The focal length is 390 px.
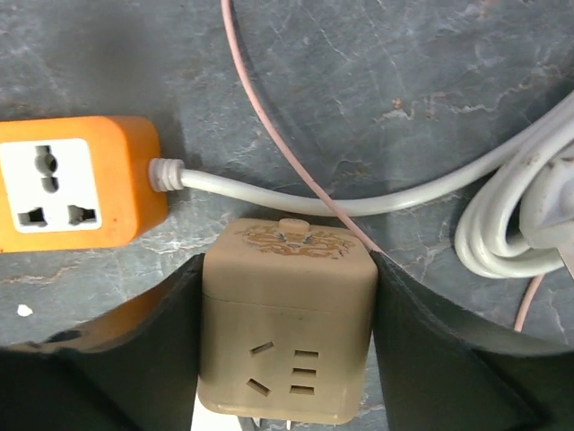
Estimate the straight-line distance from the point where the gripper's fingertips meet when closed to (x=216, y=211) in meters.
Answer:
0.04

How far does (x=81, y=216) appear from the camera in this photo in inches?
5.86

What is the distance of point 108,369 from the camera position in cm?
6.5

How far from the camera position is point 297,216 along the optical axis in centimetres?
17.1

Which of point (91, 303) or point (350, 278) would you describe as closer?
point (350, 278)

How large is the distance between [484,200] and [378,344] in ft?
0.24

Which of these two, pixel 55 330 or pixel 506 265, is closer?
pixel 506 265

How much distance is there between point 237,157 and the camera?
0.551 ft

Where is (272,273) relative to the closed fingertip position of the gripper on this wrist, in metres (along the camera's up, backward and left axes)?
(0.000, 0.033, 0.006)

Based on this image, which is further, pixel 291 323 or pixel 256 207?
pixel 256 207

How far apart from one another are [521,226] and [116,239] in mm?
152

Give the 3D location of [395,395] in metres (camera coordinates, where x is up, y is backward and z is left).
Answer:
(-0.051, -0.109, -0.031)

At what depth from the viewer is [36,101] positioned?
0.17 metres

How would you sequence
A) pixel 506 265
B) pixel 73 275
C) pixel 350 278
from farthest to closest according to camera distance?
pixel 73 275 → pixel 506 265 → pixel 350 278

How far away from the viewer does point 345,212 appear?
167mm

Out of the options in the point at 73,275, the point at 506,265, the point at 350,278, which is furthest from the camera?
the point at 73,275

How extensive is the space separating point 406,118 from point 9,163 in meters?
0.15

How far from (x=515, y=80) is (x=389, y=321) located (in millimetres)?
115

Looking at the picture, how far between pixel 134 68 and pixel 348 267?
12.1cm

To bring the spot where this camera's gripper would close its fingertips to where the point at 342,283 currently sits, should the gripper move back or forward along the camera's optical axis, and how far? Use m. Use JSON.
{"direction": "back", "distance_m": 0.031}

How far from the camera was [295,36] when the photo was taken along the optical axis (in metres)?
0.16

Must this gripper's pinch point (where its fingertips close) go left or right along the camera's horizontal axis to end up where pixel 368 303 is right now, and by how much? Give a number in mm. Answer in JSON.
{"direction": "right", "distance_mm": 25}

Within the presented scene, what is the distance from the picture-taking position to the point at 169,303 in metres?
0.10

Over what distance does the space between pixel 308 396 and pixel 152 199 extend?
0.310ft

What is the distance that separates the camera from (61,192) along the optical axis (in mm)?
143

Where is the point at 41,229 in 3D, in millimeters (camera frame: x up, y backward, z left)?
(-5, -147, 92)

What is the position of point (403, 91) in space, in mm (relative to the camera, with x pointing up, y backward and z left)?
(51, -159, -48)
